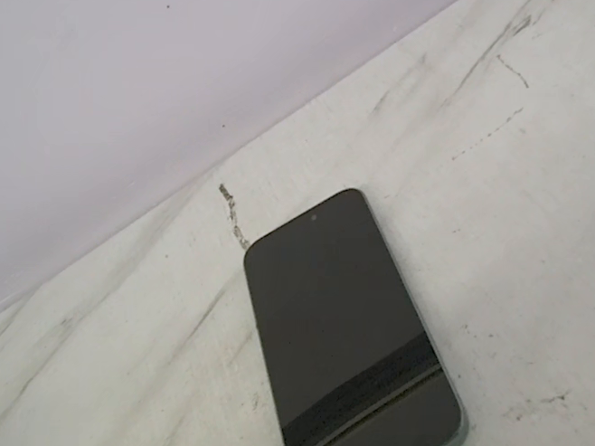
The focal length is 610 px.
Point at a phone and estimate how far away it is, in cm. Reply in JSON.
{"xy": [371, 415], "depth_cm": 23.8}
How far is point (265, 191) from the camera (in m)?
0.361
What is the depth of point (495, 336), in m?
0.244
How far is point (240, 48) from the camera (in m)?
0.395
